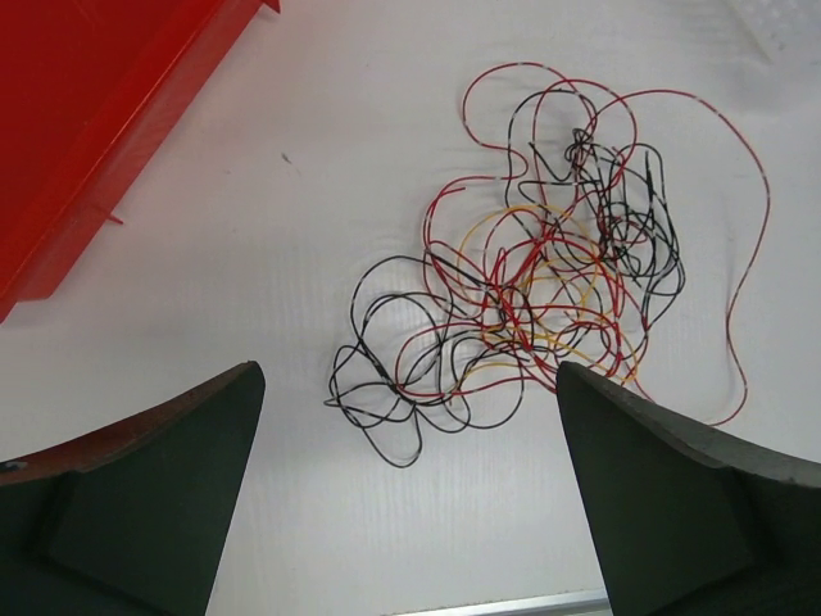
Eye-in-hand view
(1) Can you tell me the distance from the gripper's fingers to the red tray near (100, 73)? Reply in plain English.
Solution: 0.247 m, roughly.
